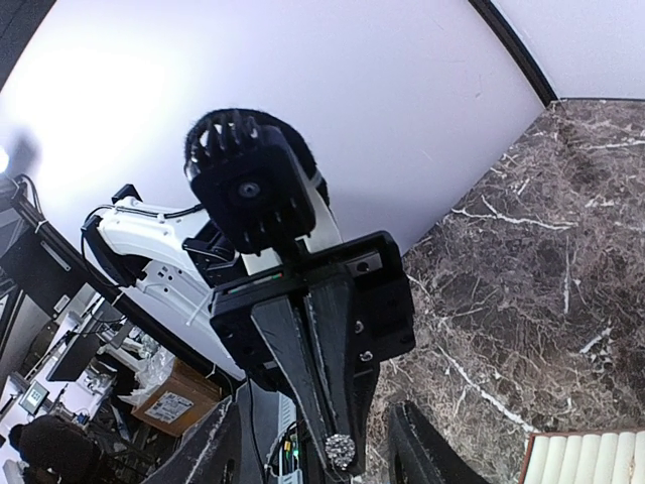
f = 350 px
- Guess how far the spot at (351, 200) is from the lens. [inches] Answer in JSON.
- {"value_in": 26.2}
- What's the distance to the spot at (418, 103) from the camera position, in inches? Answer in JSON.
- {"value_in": 24.3}
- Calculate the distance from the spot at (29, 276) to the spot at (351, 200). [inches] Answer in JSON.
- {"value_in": 31.8}
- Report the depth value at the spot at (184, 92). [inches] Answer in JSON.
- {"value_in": 22.7}
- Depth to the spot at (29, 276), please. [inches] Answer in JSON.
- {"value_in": 26.3}
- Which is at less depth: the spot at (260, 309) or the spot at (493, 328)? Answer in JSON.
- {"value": "spot at (260, 309)"}
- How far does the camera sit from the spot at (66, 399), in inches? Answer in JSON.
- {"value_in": 97.8}
